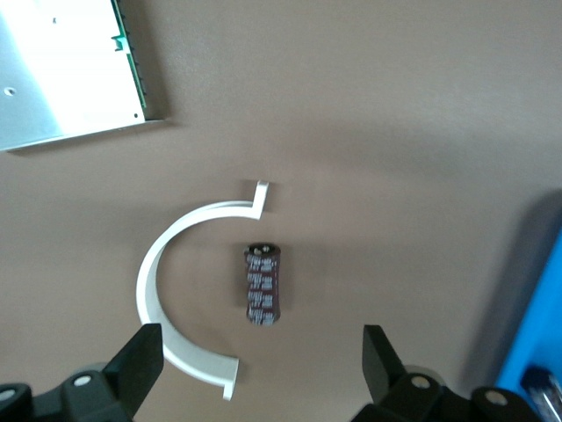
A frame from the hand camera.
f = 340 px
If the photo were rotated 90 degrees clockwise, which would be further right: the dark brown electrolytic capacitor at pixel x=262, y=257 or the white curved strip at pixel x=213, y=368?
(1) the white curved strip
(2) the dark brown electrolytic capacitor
2
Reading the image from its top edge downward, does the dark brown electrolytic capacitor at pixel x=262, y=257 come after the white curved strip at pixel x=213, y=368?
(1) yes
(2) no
2
